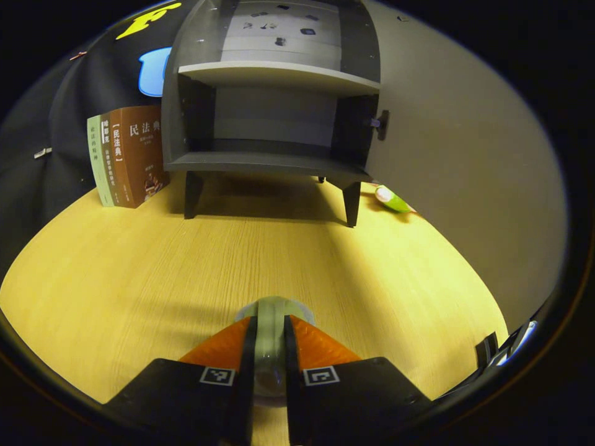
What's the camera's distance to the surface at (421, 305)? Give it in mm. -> 247 mm.
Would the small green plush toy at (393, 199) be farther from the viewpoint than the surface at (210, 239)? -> Yes.
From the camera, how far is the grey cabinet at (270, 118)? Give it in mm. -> 473 mm.
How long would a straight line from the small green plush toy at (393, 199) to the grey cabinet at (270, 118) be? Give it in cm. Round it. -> 41 cm.
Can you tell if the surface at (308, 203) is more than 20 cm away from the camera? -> Yes.
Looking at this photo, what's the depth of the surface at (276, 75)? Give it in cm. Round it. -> 27 cm.
